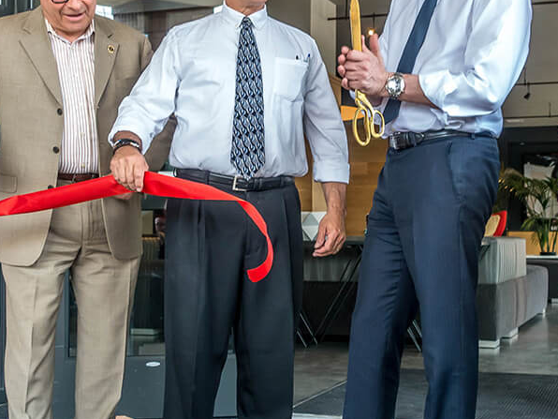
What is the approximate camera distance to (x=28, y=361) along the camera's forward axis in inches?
107

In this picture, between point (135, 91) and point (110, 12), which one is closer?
point (135, 91)

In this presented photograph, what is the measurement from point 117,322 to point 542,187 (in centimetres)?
1250

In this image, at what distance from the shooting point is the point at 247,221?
2619 mm

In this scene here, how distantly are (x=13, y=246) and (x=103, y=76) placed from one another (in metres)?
0.59

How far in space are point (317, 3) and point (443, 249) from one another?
10.2m

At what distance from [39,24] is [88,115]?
1.05ft

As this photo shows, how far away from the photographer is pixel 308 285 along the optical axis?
23.6 feet

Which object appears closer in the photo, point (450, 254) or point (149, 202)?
point (450, 254)

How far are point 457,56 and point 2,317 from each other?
296 centimetres

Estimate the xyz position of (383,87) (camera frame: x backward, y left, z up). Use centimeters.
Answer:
(-234, -26, 30)

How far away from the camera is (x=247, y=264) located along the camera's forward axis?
265 centimetres

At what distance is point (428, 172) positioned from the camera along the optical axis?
92.8 inches

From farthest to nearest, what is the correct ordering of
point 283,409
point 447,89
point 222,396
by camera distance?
point 222,396
point 283,409
point 447,89

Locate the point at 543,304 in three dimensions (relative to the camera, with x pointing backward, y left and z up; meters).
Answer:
(-10.02, -2.80, -1.00)

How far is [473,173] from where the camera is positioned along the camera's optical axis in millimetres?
2344

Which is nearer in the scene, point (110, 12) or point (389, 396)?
point (389, 396)

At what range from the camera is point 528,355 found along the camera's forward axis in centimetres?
653

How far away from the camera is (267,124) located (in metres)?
2.70

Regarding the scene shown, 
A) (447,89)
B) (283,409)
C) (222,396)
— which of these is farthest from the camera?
(222,396)

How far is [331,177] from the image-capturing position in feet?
9.29

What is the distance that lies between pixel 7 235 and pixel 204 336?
0.67 m

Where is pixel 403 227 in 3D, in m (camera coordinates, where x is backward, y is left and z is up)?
(-2.42, -0.32, -0.05)
